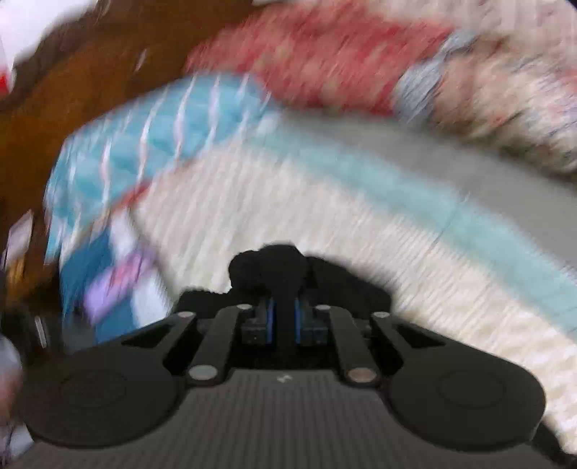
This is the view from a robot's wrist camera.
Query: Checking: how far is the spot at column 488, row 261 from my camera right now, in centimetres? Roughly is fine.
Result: 23 centimetres
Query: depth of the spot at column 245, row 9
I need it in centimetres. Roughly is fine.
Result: 74 centimetres
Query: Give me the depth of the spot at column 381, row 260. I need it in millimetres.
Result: 267 millimetres
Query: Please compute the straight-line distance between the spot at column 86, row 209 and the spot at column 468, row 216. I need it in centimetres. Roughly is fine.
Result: 67 centimetres
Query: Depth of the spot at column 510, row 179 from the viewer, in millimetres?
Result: 294 millimetres
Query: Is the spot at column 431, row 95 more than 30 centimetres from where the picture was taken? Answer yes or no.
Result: yes
